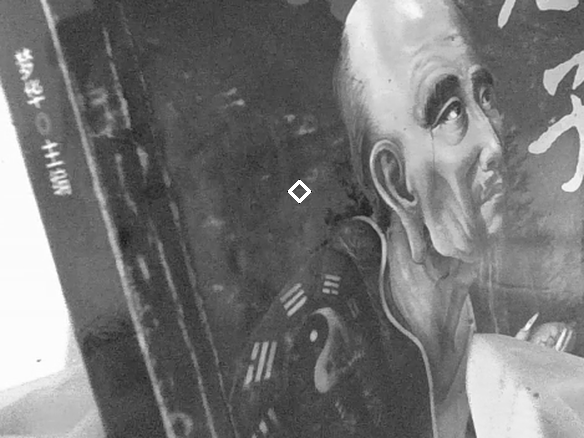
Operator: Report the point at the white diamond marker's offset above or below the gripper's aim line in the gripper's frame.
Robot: 0.037 m up relative to the gripper axis.
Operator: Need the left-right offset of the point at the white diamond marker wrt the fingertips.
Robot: That's 0.005 m left.
